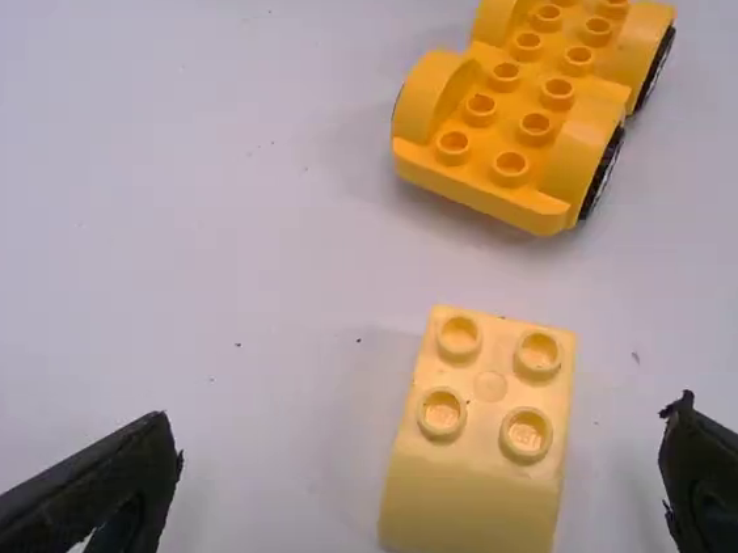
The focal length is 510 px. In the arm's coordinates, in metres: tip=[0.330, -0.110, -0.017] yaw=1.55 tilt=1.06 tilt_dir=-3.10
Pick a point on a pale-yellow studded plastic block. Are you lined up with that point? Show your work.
Pale-yellow studded plastic block: pixel (473, 485)
Going straight down, the gripper lands at: (420, 443)
Error right in the image ~ 0.009 m
Error up in the image ~ -0.008 m
Image right, in the arm's axes = (cos(yaw), sin(yaw)) = (cos(1.55), sin(1.55)) = (0.021, 1.000)
Image up, in the arm's axes = (-sin(yaw), cos(yaw)) = (-1.000, 0.021)
Move = error right * image right + error up * image up = 0.009 * (0.021, 1.000) + (-0.008) * (-1.000, 0.021) = (0.008, 0.009) m
New position = tip + move = (0.330, -0.110) + (0.008, 0.009) = (0.338, -0.101) m
Length of the move = sqrt(0.008**2 + 0.009**2) = 0.012 m
Lined up (within 0.02 m)? 0.012 < 0.02, so yes
